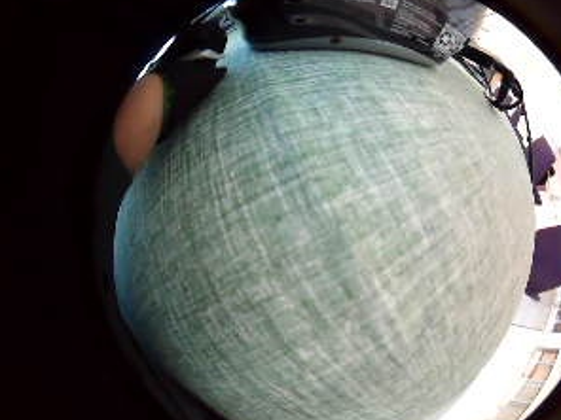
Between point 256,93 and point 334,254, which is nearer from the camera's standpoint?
point 334,254

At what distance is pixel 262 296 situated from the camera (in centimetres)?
5.6

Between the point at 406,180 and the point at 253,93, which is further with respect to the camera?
the point at 253,93

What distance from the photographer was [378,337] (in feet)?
0.137

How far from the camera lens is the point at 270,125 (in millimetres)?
72

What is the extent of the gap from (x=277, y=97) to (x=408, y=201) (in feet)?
0.301

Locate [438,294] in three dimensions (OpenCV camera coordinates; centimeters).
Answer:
(7.1, 4.2, 3.8)

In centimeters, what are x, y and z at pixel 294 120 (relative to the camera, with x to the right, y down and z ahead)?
(0.4, -4.5, 7.1)

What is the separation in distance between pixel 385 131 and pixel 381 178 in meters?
0.031

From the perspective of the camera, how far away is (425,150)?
2.18 inches

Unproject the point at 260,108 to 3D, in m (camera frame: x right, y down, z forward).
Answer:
(-0.016, -0.056, 0.077)

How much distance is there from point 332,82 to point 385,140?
0.057m

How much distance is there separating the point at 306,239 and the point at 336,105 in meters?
0.076

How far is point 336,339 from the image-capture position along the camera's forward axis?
46 millimetres

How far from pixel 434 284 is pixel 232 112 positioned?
0.468ft

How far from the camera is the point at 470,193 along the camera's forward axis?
0.136 ft

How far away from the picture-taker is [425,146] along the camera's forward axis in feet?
0.182

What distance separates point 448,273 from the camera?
0.039 m

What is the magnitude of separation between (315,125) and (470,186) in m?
0.105

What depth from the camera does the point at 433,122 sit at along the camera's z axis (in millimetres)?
57

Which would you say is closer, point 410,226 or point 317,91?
point 410,226
